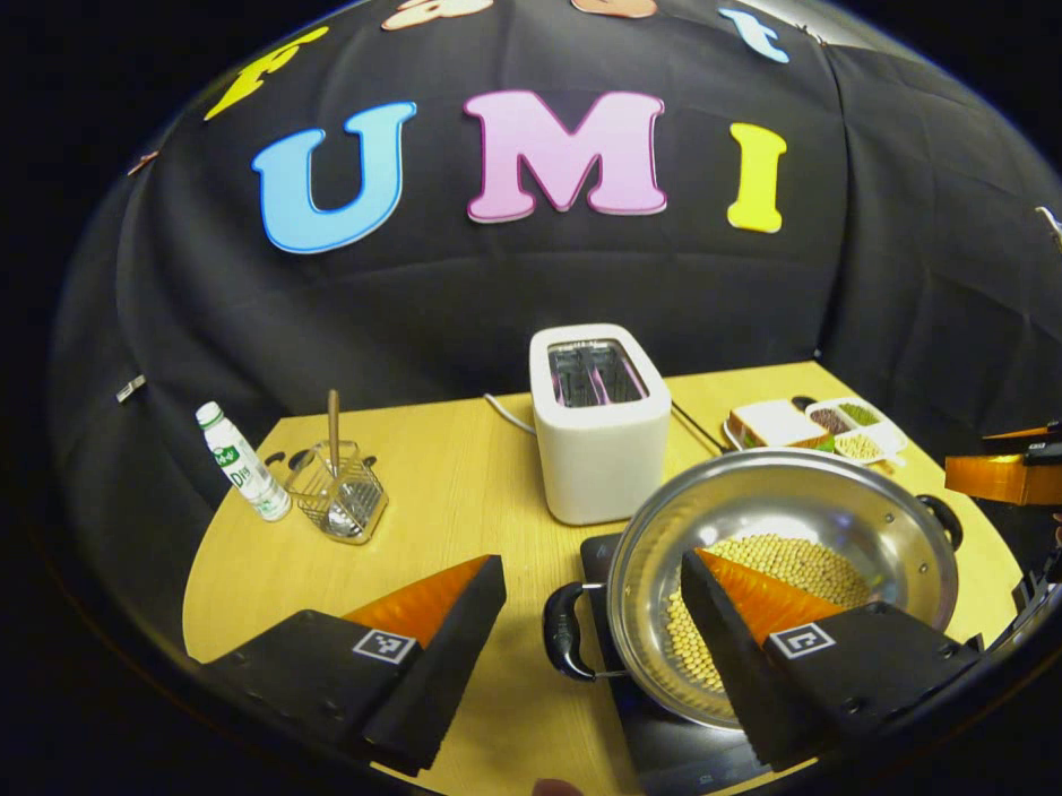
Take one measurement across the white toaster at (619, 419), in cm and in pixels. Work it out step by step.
Physical size ≈ 11.6 cm
Edge pixels: (536, 430), (669, 413)
Apparent size = √((669 − 536)² + (430 − 413)²) = 134 px
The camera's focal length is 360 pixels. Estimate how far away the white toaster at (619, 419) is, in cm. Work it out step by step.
Distance = focal length × physical size ÷ apparent size = 360 × 11.6 ÷ 134 = 31.2 cm
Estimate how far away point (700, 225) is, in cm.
63.3
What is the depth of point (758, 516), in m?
0.27
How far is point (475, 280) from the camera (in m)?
0.62
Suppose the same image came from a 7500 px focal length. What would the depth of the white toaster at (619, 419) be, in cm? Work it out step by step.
Distance = focal length × physical size ÷ apparent size = 7500 × 11.6 ÷ 134 = 649.3 cm
